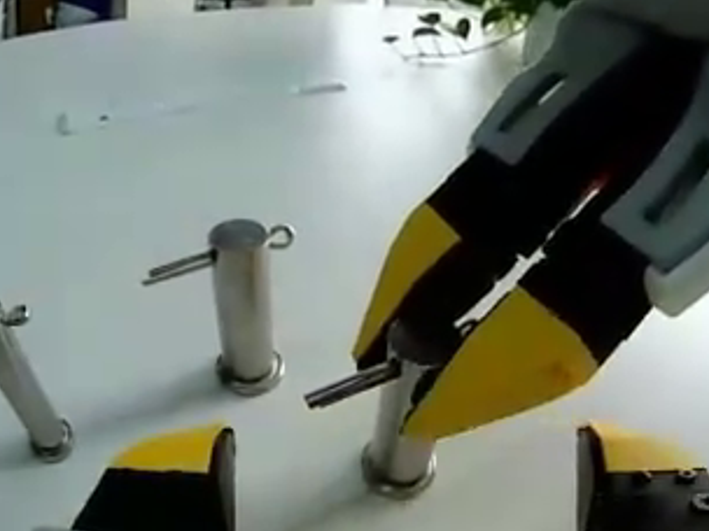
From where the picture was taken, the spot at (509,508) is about 15 centimeters away.
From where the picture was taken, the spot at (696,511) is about 6 centimeters away.
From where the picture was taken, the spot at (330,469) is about 16 centimeters away.
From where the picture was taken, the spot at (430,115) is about 46 centimeters away.
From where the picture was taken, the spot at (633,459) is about 9 centimeters away.
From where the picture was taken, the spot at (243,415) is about 17 centimeters away.
